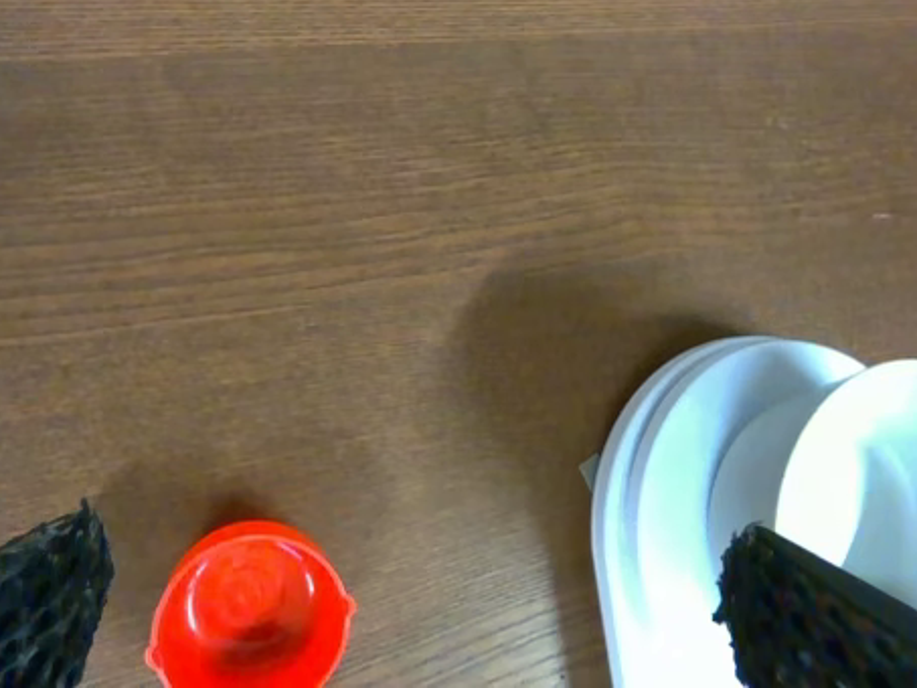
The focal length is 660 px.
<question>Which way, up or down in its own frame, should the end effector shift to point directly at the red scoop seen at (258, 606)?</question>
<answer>down</answer>
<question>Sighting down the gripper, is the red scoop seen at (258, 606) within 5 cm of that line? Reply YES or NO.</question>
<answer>NO</answer>
